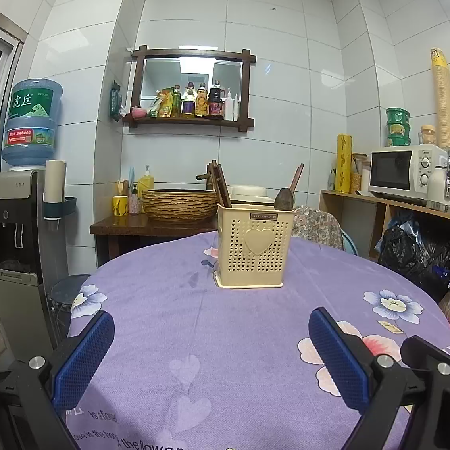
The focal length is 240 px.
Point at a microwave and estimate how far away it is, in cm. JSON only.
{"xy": [401, 170], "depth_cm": 84.1}
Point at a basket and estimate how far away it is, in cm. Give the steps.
Location: (253, 244)
Endpoints: (218, 245), (288, 248)
Size in the image = sqrt((288 - 218)^2 + (248 - 245)^2) = 70 px
Physical size ≈ 13.6 cm
Depth = focal length * physical size / size in the image = 240 * 13.6 / 70 = 46.6 cm
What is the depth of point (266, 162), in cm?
142.5
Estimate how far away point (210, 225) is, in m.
1.079
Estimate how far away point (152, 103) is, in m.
1.287
